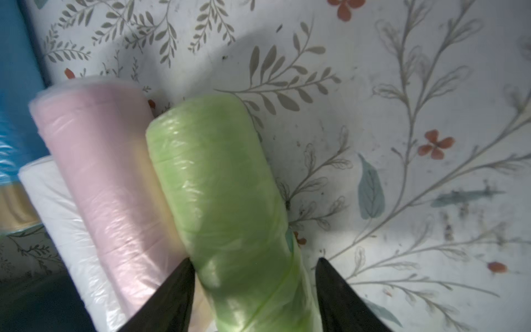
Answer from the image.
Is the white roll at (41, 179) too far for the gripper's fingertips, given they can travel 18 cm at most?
no

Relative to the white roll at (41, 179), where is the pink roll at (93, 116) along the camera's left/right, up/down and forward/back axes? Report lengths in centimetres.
right by 4.5 cm, then up by 2.7 cm, then back by 1.9 cm

